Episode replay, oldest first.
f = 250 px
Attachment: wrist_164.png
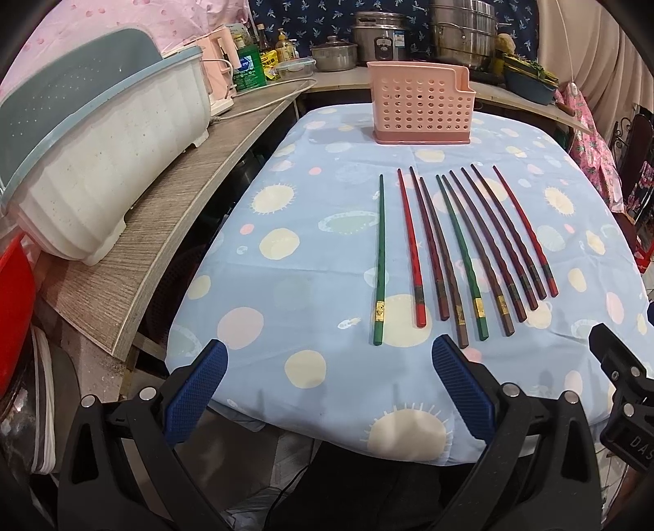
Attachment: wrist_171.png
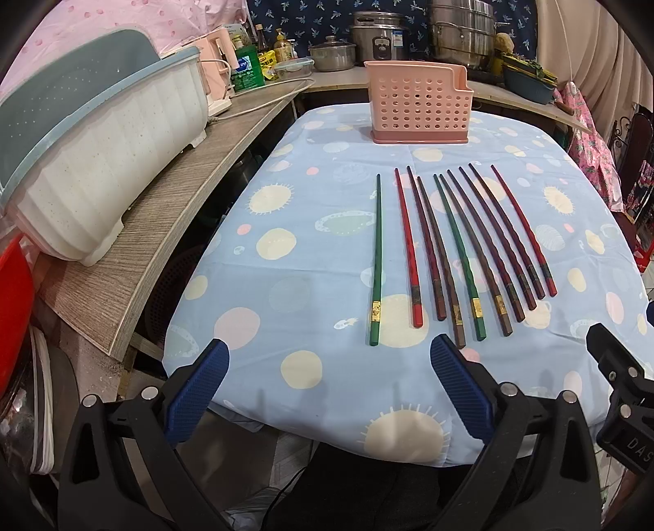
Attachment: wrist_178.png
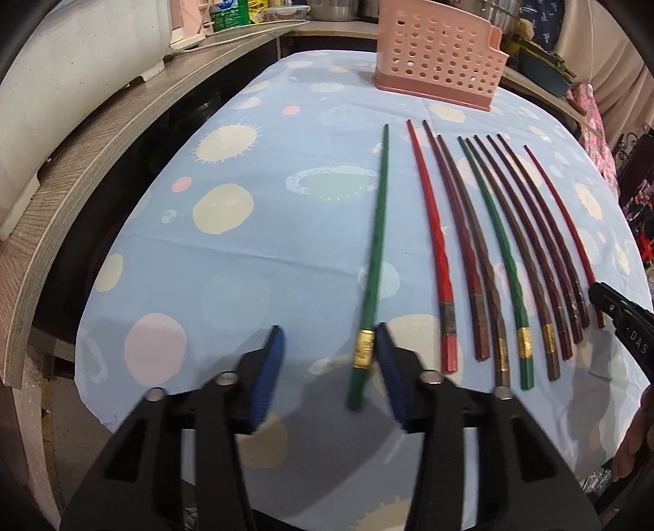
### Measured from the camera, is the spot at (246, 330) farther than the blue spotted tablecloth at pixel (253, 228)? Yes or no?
No.

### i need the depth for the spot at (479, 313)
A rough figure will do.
Roughly 13 centimetres.

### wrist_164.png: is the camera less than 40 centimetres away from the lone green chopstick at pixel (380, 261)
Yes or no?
Yes.

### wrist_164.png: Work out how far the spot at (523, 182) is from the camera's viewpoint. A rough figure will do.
Roughly 29 centimetres.

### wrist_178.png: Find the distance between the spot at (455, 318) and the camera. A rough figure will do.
Roughly 13 centimetres.

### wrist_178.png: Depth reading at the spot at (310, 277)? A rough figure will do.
Roughly 14 centimetres.

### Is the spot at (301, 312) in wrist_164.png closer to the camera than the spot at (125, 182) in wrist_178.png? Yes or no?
Yes.

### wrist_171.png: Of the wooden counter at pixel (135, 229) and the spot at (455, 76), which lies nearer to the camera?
The wooden counter at pixel (135, 229).

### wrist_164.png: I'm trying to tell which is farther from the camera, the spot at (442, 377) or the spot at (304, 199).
The spot at (304, 199).

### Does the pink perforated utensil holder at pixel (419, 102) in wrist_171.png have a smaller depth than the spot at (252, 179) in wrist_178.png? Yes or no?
No.

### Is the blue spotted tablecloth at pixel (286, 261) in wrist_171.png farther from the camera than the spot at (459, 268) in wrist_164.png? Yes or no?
Yes.

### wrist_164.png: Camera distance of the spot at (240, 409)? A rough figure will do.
Roughly 19 centimetres.

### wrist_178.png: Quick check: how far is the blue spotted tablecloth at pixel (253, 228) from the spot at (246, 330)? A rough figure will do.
Roughly 7 centimetres.

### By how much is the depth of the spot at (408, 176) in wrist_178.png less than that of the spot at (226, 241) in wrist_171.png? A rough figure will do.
12 centimetres.

